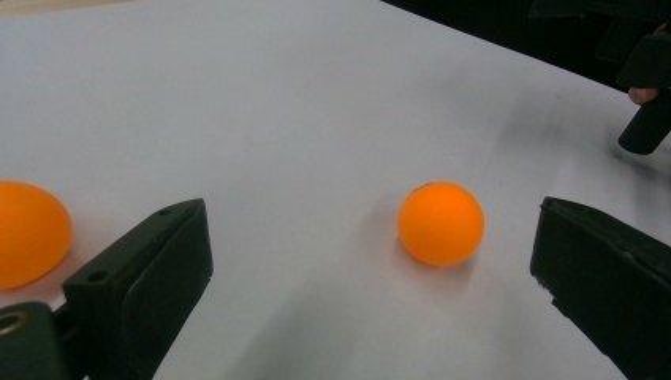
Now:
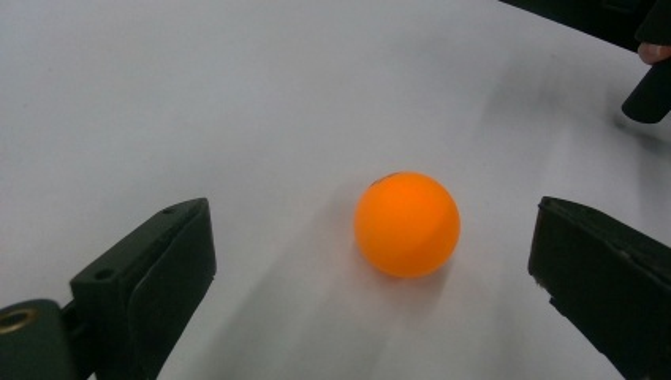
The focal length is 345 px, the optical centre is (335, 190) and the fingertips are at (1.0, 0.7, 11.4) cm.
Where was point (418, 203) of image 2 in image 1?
[452, 204]
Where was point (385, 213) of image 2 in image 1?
[426, 211]
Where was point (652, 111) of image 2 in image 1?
[644, 144]
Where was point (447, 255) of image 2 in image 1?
[473, 248]
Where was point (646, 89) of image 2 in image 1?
[637, 125]
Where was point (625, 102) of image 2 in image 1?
[621, 136]
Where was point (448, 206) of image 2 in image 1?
[475, 209]
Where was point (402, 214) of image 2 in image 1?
[439, 212]
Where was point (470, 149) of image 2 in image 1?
[487, 171]
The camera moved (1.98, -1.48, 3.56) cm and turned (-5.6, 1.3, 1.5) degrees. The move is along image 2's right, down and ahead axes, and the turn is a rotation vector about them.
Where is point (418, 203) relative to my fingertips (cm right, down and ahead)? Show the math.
Match in image 1: (452, 204)
Lens distortion: small
Without the rotation = (452, 204) rotated by (5.6, -1.3, -1.5) degrees = (443, 167)
Disparity in y = 167 - 203 = -36 px
Pixels from centre = 167 - 190 = -23 px
Depth = (focal length × move down - pixels from centre × move ahead) / disparity = (345 × (-1.48) - (-23) × 3.56) / (-36) = (-510.6 - (-81.88)) / (-36) = -428.72 / (-36) = 11.9 cm
Right of the camera = (x - centre x) × depth / focal length = (418 - 335) × 11.9 / 345 = 2.9 cm
Down from the camera = (y - centre y) × depth / focal length = (203 - 190) × 11.9 / 345 = 0.4 cm
From the fingertips = (right, down, depth) - fingertips = (2.9, 0.4, 11.9) - (1.0, 0.7, 11.4) = (1.9, -0.3, 0.5) cm
Between the fingers? maybe
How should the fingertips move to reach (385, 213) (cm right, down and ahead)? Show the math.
Match in image 1: (426, 211)
Lens distortion: small
Without the rotation = (426, 211) rotated by (5.6, -1.3, -1.5) degrees = (418, 175)
Disparity in y = 175 - 213 = -38 px
Pixels from centre = 175 - 190 = -15 px
Depth = (focal length × move down - pixels from centre × move ahead) / disparity = (345 × (-1.48) - (-15) × 3.56) / (-38) = (-510.6 - (-53.4)) / (-38) = -457.2 / (-38) = 12.0 cm
Right of the camera = (x - centre x) × depth / focal length = (385 - 335) × 12.0 / 345 = 1.7 cm
Down from the camera = (y - centre y) × depth / focal length = (213 - 190) × 12.0 / 345 = 0.8 cm
From the fingertips = (right, down, depth) - fingertips = (1.7, 0.8, 12.0) - (1.0, 0.7, 11.4) = (0.7, 0.1, 0.6) cm
Between the fingers? maybe
